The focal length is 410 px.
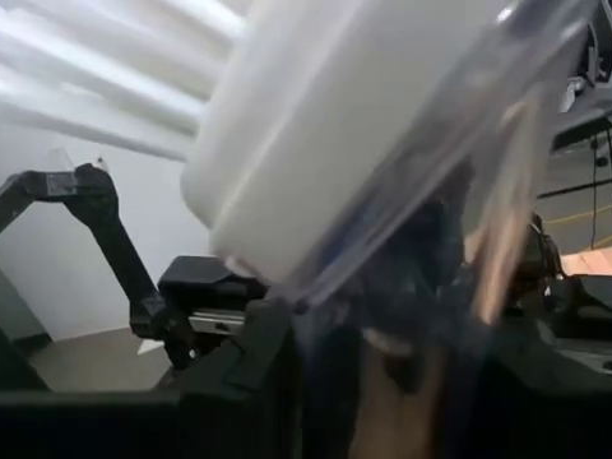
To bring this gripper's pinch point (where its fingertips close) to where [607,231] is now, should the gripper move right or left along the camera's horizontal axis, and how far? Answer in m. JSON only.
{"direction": "right", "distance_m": 1.699}

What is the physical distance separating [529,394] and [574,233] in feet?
9.02

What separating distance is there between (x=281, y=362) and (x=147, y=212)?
8.972ft

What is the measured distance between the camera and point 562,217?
8.258 ft

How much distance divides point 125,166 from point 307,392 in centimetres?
268.4

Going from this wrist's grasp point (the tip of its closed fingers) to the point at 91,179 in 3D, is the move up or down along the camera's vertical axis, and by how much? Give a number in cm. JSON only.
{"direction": "up", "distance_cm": 9.8}

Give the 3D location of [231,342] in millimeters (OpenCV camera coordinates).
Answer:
(-13, 20, 73)

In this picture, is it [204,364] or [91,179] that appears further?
[91,179]

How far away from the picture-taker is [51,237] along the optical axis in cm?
300.0

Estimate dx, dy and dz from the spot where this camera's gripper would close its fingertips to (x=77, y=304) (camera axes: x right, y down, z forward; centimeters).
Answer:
(-176.3, 55.3, 312.5)

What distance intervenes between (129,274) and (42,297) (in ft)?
10.18

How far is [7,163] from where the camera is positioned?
261.9cm

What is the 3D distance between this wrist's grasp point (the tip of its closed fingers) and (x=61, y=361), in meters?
3.68

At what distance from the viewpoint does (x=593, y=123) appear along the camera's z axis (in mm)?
870

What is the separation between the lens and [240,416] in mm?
53

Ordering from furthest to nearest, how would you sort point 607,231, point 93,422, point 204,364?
point 607,231
point 204,364
point 93,422

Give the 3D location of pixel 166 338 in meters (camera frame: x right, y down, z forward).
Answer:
(-0.245, 0.192, 0.738)

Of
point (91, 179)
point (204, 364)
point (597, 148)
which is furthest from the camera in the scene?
point (597, 148)

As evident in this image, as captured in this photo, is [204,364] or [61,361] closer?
[204,364]

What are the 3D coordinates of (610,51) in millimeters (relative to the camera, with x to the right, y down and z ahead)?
(1933, -1131, 2496)

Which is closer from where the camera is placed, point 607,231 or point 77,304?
point 607,231

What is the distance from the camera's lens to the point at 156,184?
2.54m

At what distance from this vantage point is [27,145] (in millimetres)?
2544

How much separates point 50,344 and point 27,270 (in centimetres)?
74.4

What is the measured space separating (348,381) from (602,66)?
11.110ft

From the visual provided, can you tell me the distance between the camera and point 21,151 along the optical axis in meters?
2.57

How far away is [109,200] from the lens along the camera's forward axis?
2.210 feet
